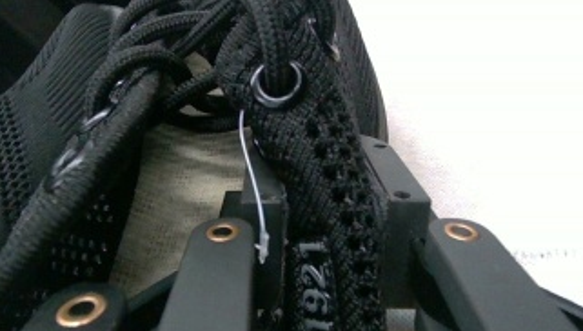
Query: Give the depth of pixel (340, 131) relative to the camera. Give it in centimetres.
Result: 8 cm
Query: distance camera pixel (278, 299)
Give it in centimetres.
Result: 7 cm
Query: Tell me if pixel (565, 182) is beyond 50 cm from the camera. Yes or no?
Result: no
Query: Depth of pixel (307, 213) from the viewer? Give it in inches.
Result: 3 in
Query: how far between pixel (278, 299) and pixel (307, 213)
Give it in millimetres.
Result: 17 mm
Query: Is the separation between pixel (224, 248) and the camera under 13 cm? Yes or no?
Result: yes
